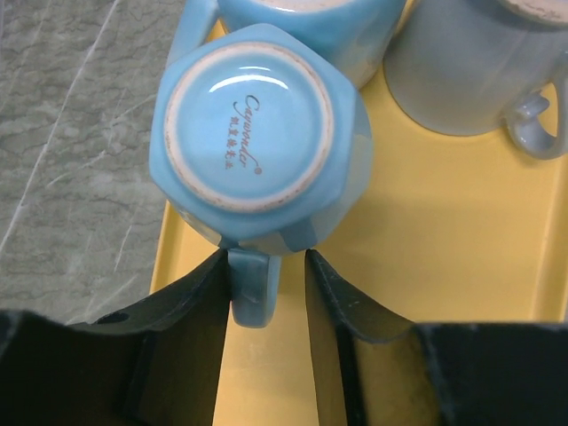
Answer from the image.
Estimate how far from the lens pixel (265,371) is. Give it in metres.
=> It's roughly 0.203 metres from the lens.
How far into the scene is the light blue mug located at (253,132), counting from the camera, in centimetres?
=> Approximately 9.5 centimetres.
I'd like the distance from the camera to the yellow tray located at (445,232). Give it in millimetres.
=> I'd estimate 195 millimetres.
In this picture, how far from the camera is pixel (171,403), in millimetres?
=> 72 millimetres, roughly.
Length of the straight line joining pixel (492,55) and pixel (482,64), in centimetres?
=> Roughly 0.6 centimetres in a straight line.
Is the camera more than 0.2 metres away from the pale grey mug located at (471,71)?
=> no
